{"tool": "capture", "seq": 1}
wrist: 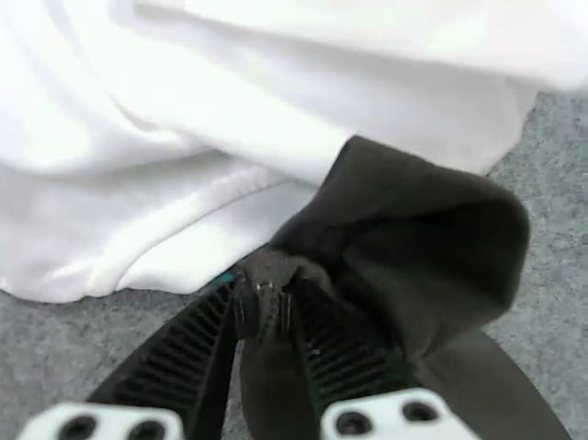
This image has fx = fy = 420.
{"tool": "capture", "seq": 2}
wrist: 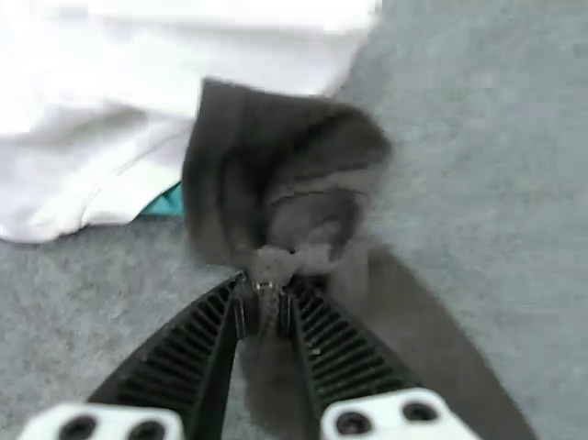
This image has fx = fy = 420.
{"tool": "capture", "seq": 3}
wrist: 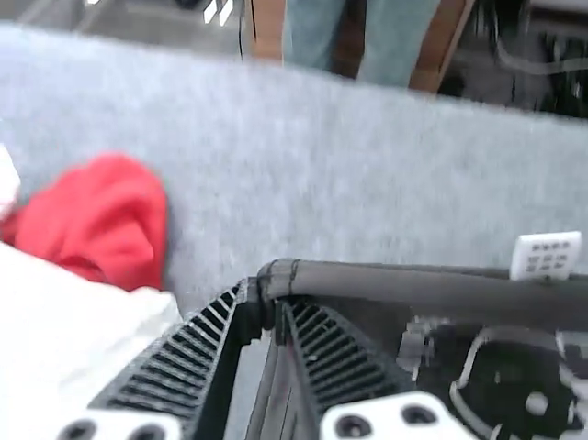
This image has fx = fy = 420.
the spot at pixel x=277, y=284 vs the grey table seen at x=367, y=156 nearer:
The spot at pixel x=277, y=284
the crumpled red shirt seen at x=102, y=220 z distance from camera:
25.0 centimetres
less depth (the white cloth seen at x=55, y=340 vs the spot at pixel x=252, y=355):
The white cloth seen at x=55, y=340
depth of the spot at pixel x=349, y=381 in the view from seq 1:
8.7 centimetres
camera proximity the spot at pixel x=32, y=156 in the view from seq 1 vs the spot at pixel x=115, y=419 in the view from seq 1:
The spot at pixel x=115, y=419 in the view from seq 1
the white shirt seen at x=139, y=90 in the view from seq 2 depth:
14.4 centimetres
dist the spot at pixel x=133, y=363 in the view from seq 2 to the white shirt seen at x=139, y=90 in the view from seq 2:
9.4 centimetres
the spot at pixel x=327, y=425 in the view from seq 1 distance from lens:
7.3 centimetres
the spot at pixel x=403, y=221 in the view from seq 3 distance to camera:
29.1 centimetres
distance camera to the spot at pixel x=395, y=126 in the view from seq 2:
22.1 centimetres
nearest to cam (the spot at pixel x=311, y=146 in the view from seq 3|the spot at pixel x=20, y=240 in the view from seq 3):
The spot at pixel x=20, y=240 in the view from seq 3
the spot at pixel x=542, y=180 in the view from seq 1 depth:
18.3 centimetres
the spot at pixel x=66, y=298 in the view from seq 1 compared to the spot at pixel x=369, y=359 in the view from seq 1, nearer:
The spot at pixel x=369, y=359 in the view from seq 1
